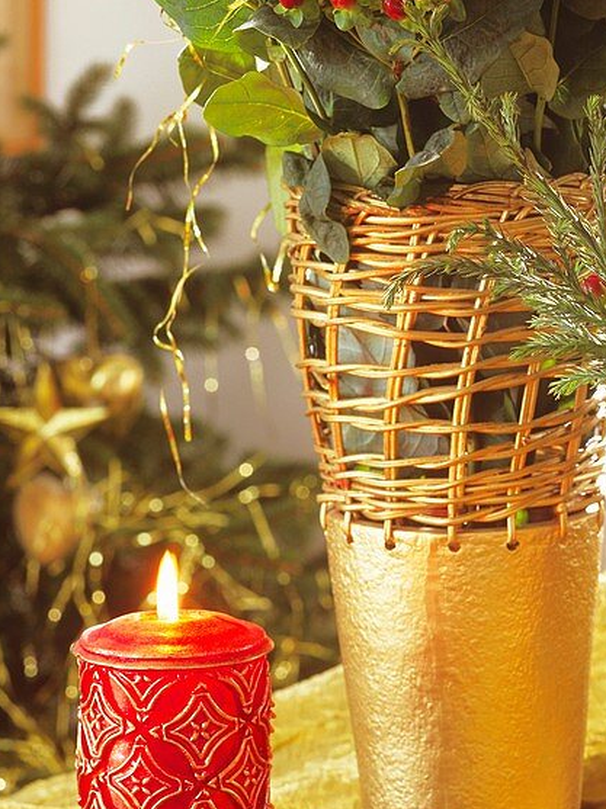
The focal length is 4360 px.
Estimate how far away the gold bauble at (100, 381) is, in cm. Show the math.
Opposite edges: (59, 384), (145, 384)
Actual size ≈ 5.9 cm
Apparent size = 145 - 59 = 86 px
Depth = focal length · actual size / apparent size = 4360 · 5.9 / 86 = 299.1 cm
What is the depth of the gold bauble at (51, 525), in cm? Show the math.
Opposite edges: (48, 472), (48, 567)
Actual size ≈ 6.4 cm
Apparent size = 567 - 472 = 95 px
Depth = focal length · actual size / apparent size = 4360 · 6.4 / 95 = 293.7 cm
